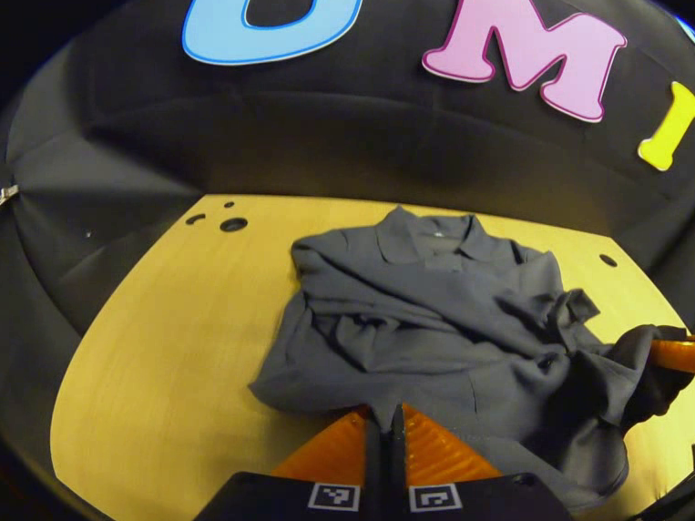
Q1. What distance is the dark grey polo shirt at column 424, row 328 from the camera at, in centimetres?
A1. 29.1 cm

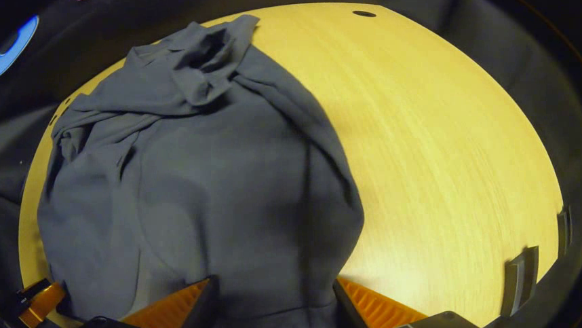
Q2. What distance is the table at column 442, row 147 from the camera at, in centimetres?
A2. 17.6 cm

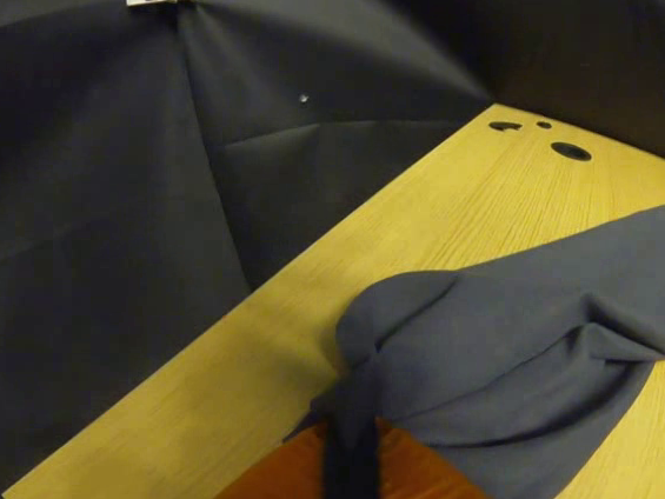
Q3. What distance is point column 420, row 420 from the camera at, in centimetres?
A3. 13.7 cm

